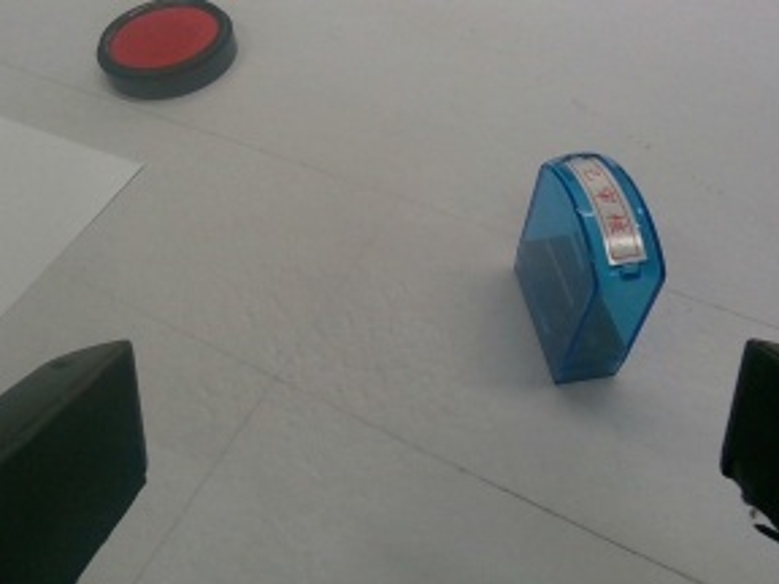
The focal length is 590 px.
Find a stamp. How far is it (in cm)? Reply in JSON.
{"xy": [588, 266], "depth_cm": 15.2}
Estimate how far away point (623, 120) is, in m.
0.254
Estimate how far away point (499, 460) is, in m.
0.179
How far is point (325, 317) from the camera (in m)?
0.211
